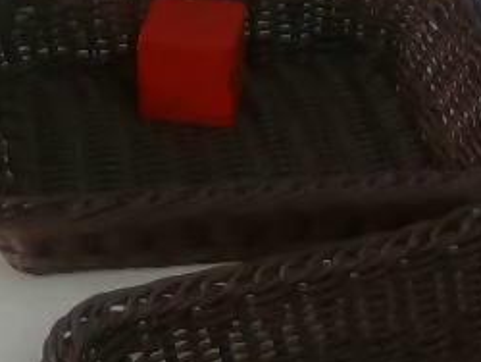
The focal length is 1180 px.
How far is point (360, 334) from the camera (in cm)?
51.4
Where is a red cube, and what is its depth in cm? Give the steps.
Pixel: (191, 45)
Opposite edges: (140, 57), (241, 64)
Apparent span = sqrt((241 - 140)^2 + (64 - 57)^2) = 101 px
True span: about 5.2 cm
Depth = focal length * true span / apparent span = 1180 * 5.2 / 101 = 60.8 cm
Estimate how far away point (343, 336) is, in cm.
51.2
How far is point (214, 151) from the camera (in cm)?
60.7
